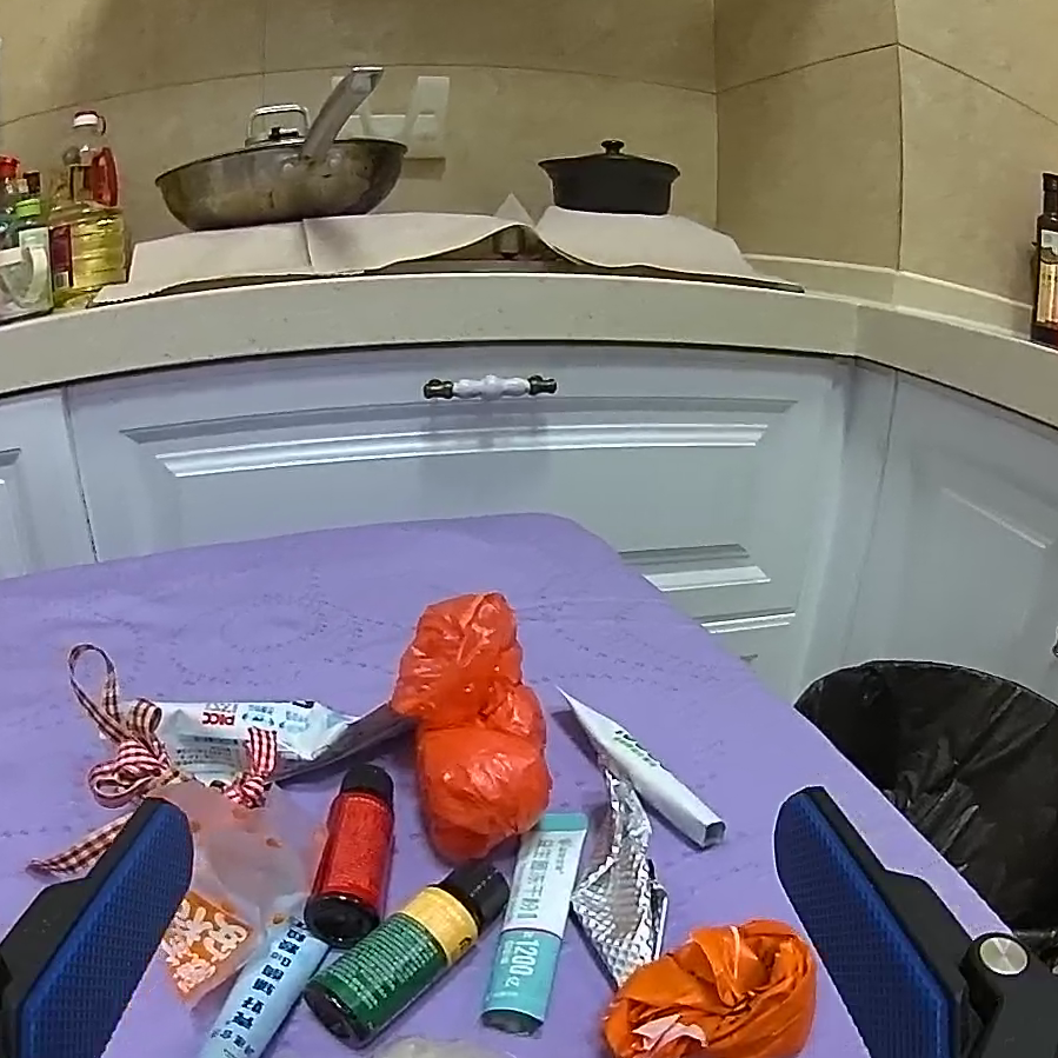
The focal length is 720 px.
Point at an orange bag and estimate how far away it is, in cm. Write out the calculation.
Position in the image: (467, 697)
Endpoints: (416, 741), (539, 707)
Apparent span = √((539 - 416)² + (741 - 707)²) = 128 px
Actual span ≈ 4.4 cm
Distance = focal length · actual span / apparent span = 720 · 4.4 / 128 = 24.8 cm
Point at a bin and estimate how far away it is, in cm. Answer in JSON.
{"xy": [1023, 798], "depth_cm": 41.4}
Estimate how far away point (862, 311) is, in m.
0.642
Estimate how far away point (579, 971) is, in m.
0.198
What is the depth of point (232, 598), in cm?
41.4
